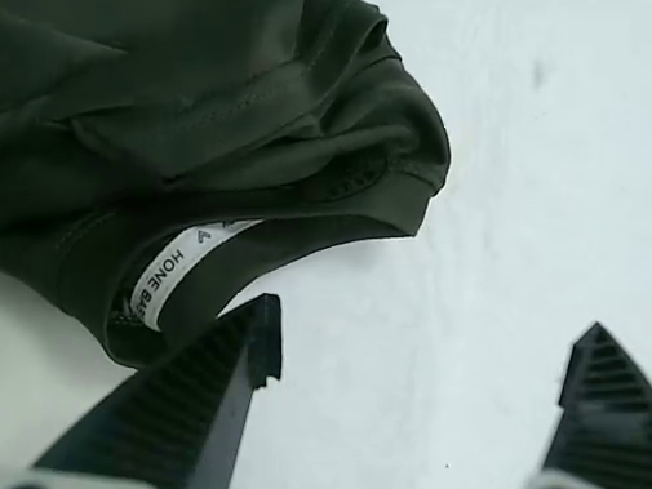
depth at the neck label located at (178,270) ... 17 centimeters
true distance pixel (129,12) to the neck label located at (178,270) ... 11 centimeters
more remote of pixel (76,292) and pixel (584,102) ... pixel (584,102)
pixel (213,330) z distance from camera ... 12 centimeters
